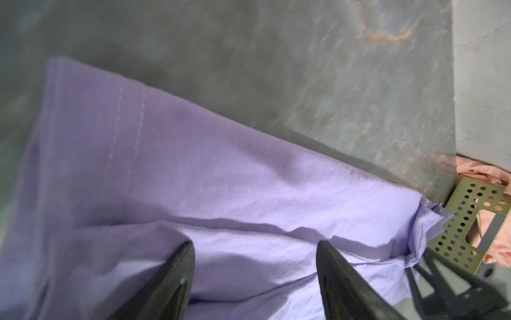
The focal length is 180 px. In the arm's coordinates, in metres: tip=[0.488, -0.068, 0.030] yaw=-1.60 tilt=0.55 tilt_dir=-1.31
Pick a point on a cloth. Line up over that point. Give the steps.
Cloth: at (142, 174)
Spot straight below the gripper: (241, 237)
Offset right in the picture ≈ -0.042 m
Offset up in the picture ≈ 0.048 m
Picture right, in the arm's axes = (cos(yaw), sin(yaw)) = (cos(-1.60), sin(-1.60)) = (-0.029, -1.000)
Picture up, in the arm's axes = (-sin(yaw), cos(yaw)) = (1.000, -0.029)
Move = offset right × picture right + offset up × picture up = -0.042 × (-0.029, -1.000) + 0.048 × (1.000, -0.029) = (0.049, 0.041) m
New position = tip + move = (0.488, -0.068) + (0.049, 0.041) = (0.537, -0.027) m
Length of the move = √(0.049² + 0.041²) = 0.064 m
Lined up before moving (within 0.02 m)? 0.064 ≥ 0.02, so no
